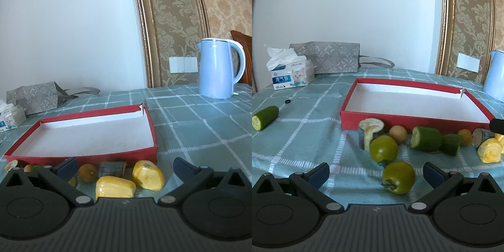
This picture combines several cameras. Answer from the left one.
Query: what is distance of the blue kettle located at (x=219, y=67) to the camera
A rough figure will do. Use a full sentence.
Result: The distance from the camera to the blue kettle located at (x=219, y=67) is 423 mm.
Query: Say the depth of point (x=221, y=42). A rough figure will do. Tell me briefly.
Result: The depth of point (x=221, y=42) is 377 mm.
Query: Depth to point (x=157, y=177), please. A rough figure will do. Use a full sentence.
Result: The estimated depth of point (x=157, y=177) from the camera is 170 mm.
Query: How much distance separates the camera from point (x=226, y=153)? A rough figure will do. Tell me briefly.
Result: Judging by eye, point (x=226, y=153) is 214 mm from the camera.
Query: Point (x=47, y=120) — depth? A rough figure will do. Tell me briefly.
Result: Looking through the camera, point (x=47, y=120) is about 394 mm away.
Query: Which is closer to the camera if you compare point (x=180, y=104) and point (x=75, y=21)? Use a full sentence.
Result: Between point (x=75, y=21) and point (x=180, y=104), the nearer to the camera turns out to be point (x=180, y=104).
Query: Point (x=127, y=40) — depth? A rough figure will do. Tell me briefly.
Result: Along the camera's viewing axis, point (x=127, y=40) is 729 mm out.
